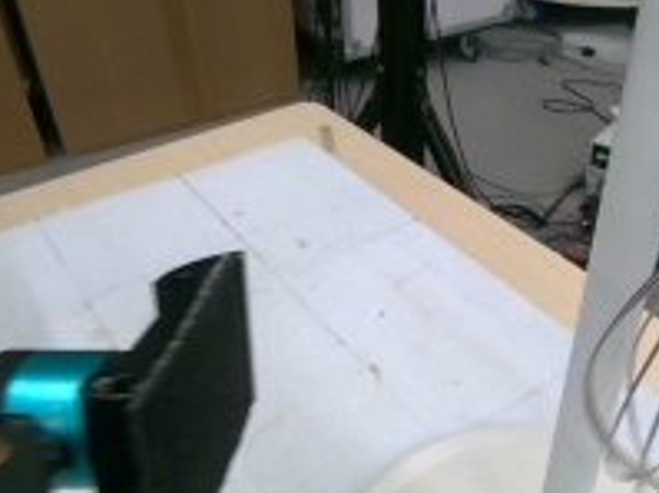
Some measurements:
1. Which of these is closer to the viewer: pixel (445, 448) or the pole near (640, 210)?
Pretty sure it's the pole near (640, 210).
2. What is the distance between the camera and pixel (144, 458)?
It's about 72 mm away.
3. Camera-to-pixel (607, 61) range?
Maybe 2444 mm.
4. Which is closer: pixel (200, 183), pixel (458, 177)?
Pixel (200, 183) is nearer.
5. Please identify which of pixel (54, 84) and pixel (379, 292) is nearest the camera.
Closer: pixel (379, 292)
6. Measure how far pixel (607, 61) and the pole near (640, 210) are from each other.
Around 2500 mm, point to point.
